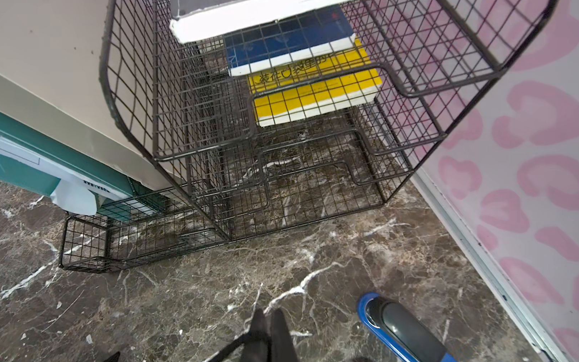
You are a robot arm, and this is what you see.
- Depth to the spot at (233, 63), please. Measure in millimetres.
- 240 millimetres.
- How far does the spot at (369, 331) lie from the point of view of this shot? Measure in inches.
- 11.4 inches.
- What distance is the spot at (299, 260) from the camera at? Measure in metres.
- 0.322 metres.
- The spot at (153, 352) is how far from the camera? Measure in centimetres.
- 27.8 centimetres.
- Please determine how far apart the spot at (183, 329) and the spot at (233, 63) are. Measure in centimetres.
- 29.8 centimetres.
